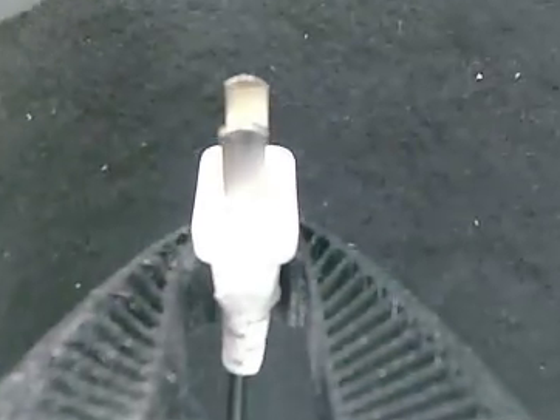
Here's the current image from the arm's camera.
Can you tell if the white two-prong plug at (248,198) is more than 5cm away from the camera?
yes
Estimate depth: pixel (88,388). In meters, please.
Looks like 0.090m.
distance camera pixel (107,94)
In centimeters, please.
18.9cm.
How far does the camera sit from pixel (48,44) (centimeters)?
Estimated at 18.9cm.
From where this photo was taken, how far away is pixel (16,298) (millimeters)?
Somewhere near 178mm.
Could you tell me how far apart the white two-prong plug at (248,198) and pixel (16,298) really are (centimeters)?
About 9.0cm, straight-line.
